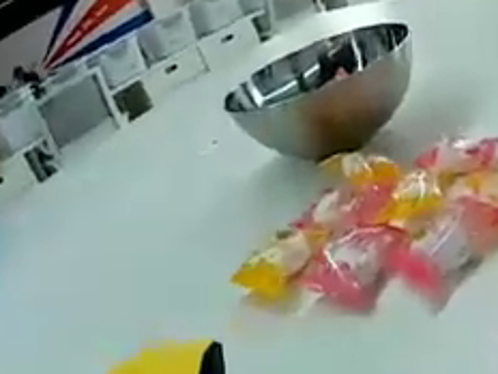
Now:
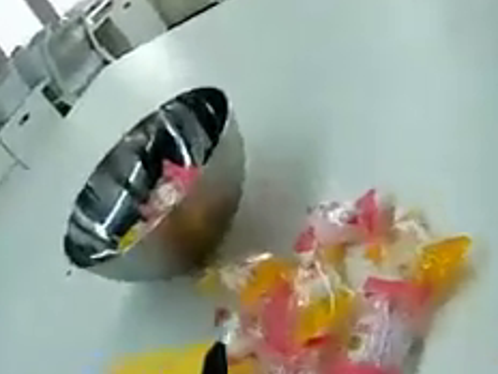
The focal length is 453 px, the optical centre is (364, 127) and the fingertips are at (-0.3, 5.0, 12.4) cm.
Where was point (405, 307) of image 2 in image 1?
[475, 220]
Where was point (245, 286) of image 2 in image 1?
[358, 174]
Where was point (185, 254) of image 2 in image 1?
[324, 141]
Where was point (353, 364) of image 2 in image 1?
[409, 253]
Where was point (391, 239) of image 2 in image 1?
[494, 172]
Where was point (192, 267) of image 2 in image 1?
[323, 156]
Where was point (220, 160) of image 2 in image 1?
[384, 74]
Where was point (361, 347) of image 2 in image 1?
[423, 239]
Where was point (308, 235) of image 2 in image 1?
[430, 155]
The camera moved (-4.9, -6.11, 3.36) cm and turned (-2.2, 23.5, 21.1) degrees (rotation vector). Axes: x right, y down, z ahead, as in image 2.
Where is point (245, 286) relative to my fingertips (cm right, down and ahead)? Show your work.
Same point in image 1: (358, 174)
Lens distortion: too large to triangulate
Estimated depth ≈ 29.1 cm
Right of the camera ≈ -8.2 cm
Down from the camera ≈ 10.9 cm
From the fingertips = (right, down, depth) - fingertips = (-8.2, 10.9, 29.1) - (-0.3, 5.0, 12.4) = (-7.9, 5.9, 16.7) cm
Is that point where the fingertips would close? no
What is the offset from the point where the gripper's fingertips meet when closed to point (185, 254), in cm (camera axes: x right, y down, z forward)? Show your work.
Same point in image 1: (324, 141)
Lens distortion: too large to triangulate
Estimated depth ≈ 31.3 cm
Right of the camera ≈ -13.5 cm
Down from the camera ≈ 9.5 cm
From the fingertips = (right, down, depth) - fingertips = (-13.5, 9.5, 31.3) - (-0.3, 5.0, 12.4) = (-13.2, 4.5, 18.9) cm
Is that point where the fingertips would close? no
